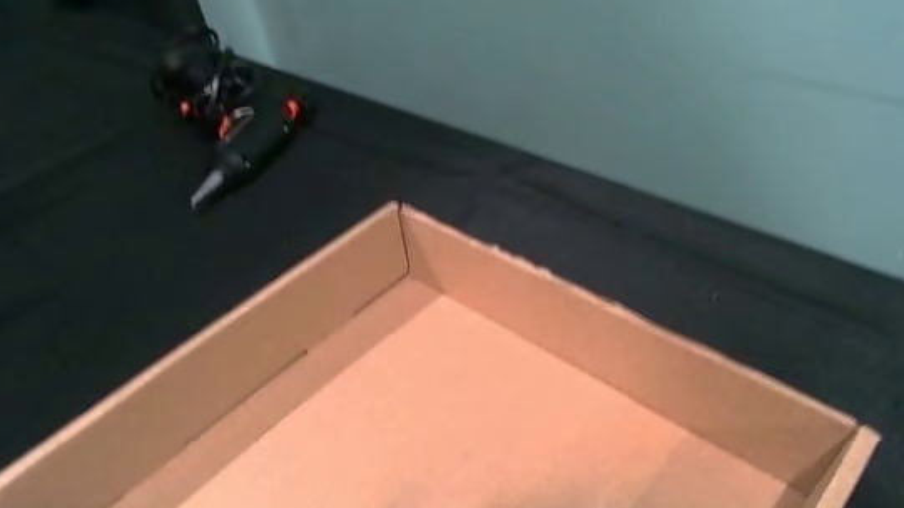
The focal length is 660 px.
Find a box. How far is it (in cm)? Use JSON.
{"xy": [416, 378], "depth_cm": 27.4}
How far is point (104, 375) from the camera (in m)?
0.296
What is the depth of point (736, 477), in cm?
22.8
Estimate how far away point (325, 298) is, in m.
0.285
